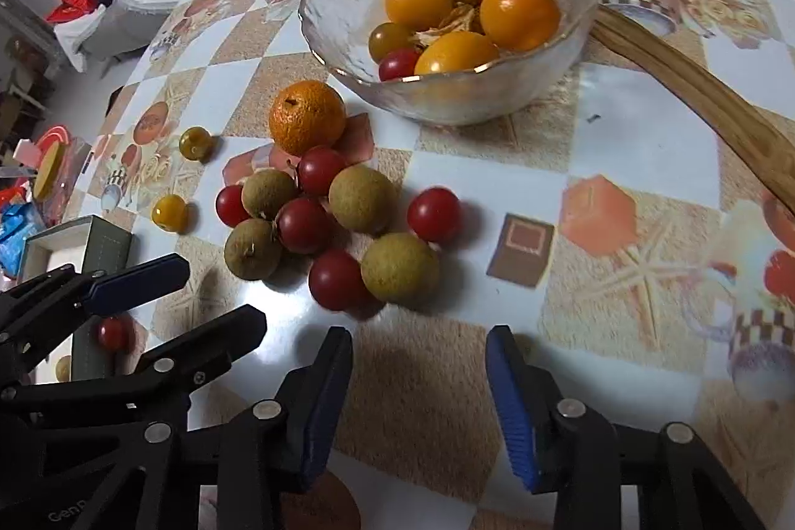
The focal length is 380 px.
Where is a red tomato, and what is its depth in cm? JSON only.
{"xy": [431, 217], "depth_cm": 13.1}
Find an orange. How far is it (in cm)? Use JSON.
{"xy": [308, 116], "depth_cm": 15.2}
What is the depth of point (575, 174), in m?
0.14
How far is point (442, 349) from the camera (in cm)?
13.2
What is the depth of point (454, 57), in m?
0.13
